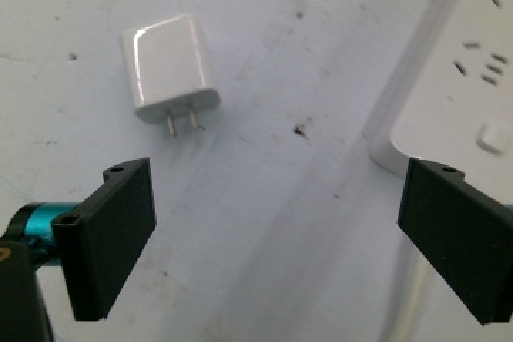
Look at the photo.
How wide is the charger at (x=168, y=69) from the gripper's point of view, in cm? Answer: 4.3 centimeters.
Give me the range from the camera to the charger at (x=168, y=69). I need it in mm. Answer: 163 millimeters.
